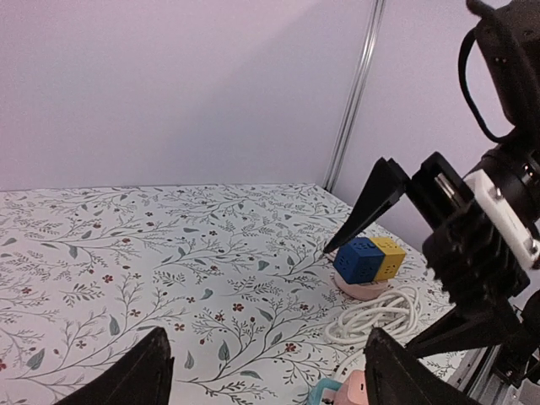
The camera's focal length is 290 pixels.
How far ahead along the tool axis is the blue socket cube from the TCP in cm? Tell me briefly.
The blue socket cube: 29.3 centimeters.
How much left-right adjustment before the fingers are lined up with the pink plug at 353,391 in cm? Tell me briefly.
8.0 centimeters to the right, roughly.
Advance the TCP 3 centimeters along its approach direction: would it remain short of the pink plug at 353,391?
Yep
How far do you have to raise or lower the gripper, in its own frame, to point straight at the pink plug at 353,391 in cm? Tell me briefly.
17.1 centimeters down relative to the gripper axis.
Is the blue socket cube right of the gripper or left of it? Tell me briefly.
Looks like right.
